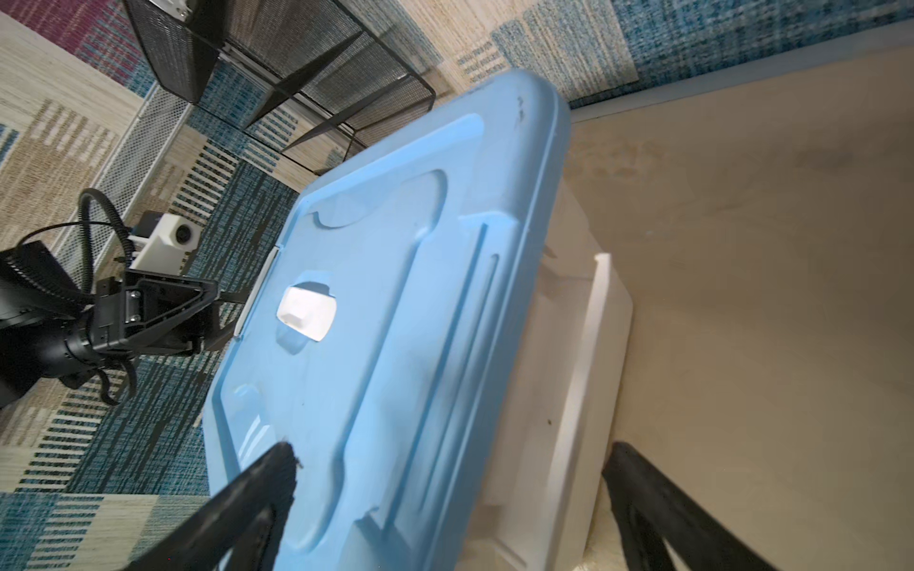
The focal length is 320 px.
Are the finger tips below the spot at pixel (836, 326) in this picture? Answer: yes
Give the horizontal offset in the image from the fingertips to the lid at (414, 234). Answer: left: 1.5 cm
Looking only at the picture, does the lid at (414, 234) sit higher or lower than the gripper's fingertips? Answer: higher
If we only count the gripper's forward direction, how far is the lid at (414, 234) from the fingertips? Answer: roughly 7.5 cm
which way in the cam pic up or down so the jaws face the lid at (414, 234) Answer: up
